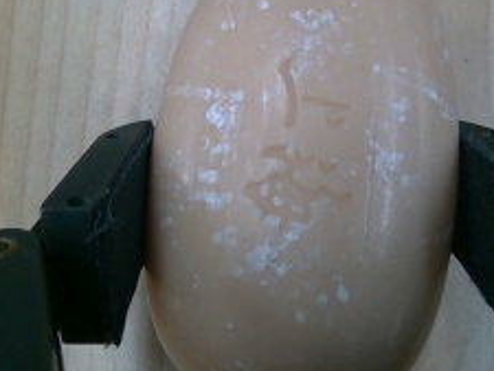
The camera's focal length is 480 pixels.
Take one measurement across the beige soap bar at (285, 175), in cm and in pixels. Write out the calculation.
Physical span ≈ 5.2 cm
Edges: (152, 168), (454, 185)
Span in pixels = sqrt((454 - 152)^2 + (185 - 168)^2) = 302 px
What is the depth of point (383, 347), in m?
0.07
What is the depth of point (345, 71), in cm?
7.7
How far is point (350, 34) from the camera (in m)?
0.08
